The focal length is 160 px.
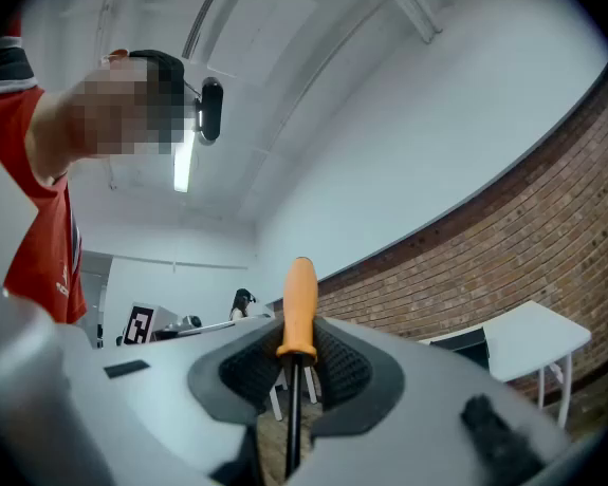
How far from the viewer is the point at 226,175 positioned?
90.17 inches

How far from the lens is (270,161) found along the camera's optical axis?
220.9 centimetres

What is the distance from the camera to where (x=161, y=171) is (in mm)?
1924

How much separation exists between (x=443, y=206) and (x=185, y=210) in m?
3.663

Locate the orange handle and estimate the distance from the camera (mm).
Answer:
(298,304), 107 mm

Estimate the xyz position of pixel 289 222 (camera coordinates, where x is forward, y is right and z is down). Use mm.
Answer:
(2256, -211, -295)

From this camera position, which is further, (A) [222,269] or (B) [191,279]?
(A) [222,269]

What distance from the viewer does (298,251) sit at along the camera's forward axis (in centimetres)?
199.1

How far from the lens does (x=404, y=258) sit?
110.7 centimetres

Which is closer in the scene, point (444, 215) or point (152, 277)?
point (444, 215)

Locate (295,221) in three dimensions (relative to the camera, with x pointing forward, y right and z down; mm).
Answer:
(2133, -113, -293)

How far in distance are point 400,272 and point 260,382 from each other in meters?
1.304

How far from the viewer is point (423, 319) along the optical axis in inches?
36.17

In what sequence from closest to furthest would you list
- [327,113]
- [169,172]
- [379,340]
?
[379,340], [327,113], [169,172]

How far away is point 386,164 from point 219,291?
2828mm

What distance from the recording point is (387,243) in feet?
3.623

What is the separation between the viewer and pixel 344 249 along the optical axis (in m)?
1.429

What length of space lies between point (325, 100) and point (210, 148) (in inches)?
64.67
